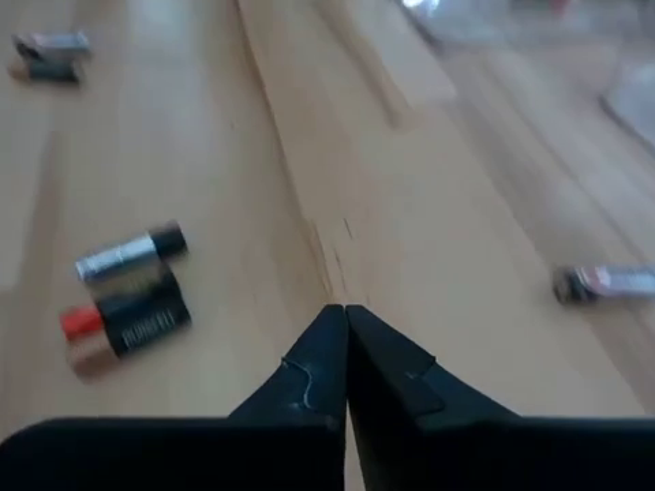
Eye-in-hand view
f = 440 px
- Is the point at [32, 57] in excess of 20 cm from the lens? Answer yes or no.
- yes
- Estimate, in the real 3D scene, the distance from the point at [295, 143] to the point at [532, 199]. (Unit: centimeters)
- Close to 13.9 cm.
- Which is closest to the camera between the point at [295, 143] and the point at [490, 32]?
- I'd say the point at [295, 143].
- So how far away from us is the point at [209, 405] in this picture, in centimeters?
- Roughly 16.6 cm from the viewpoint.
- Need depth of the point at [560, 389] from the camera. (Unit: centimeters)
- That's 18.4 cm.
